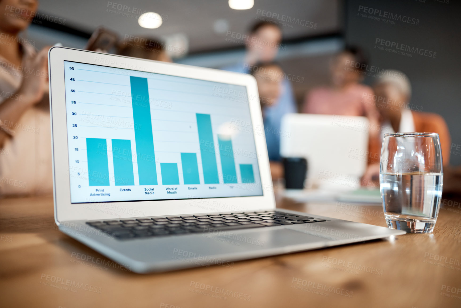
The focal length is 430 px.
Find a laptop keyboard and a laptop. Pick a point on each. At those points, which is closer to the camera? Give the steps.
Laptop keyboard: pixel (197, 223), depth ≈ 46.1 cm
Laptop: pixel (170, 166), depth ≈ 55.9 cm
Comparison: 46.1 < 55.9
Answer: laptop keyboard
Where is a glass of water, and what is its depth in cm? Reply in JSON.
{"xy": [411, 180], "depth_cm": 50.8}
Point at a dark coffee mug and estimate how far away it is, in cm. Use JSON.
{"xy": [295, 172], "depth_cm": 111.7}
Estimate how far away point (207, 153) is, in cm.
59.8
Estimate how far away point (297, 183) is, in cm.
112.4
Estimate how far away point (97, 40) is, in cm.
83.0
